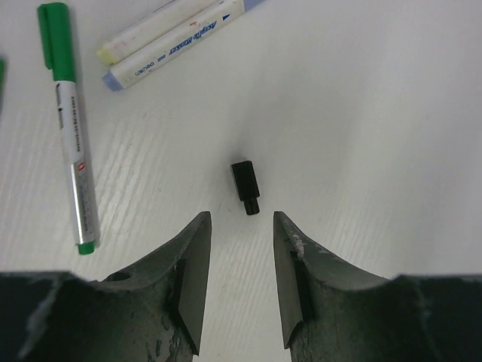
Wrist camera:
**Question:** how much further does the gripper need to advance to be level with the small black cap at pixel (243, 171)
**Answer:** 0.038 m

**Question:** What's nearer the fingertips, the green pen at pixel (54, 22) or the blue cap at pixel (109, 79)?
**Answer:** The blue cap

